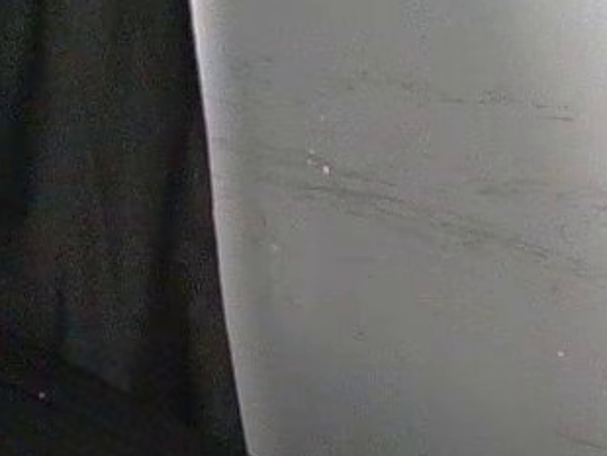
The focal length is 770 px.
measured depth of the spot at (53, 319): 99.2 centimeters.
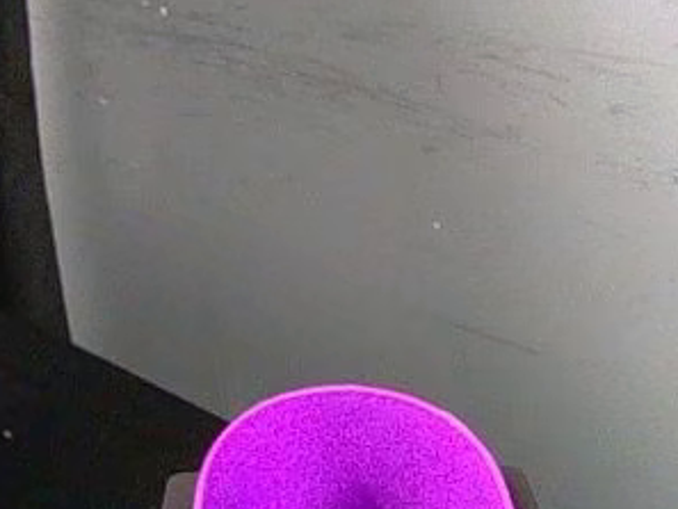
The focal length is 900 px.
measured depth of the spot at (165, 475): 53.5 centimeters.
